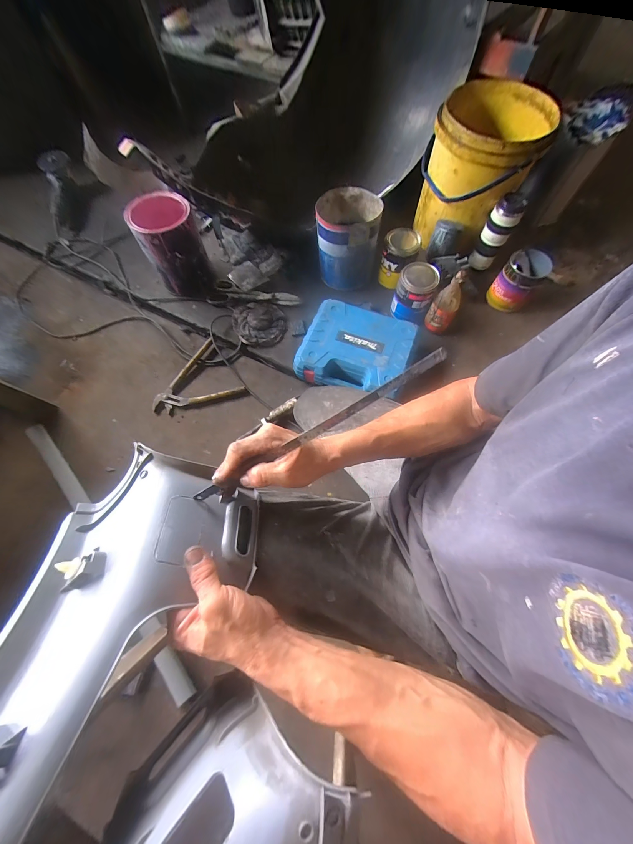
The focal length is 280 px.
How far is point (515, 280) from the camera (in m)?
0.754
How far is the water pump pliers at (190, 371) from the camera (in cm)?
76.4
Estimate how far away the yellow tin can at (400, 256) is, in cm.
84.6
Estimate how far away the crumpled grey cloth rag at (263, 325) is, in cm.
83.4
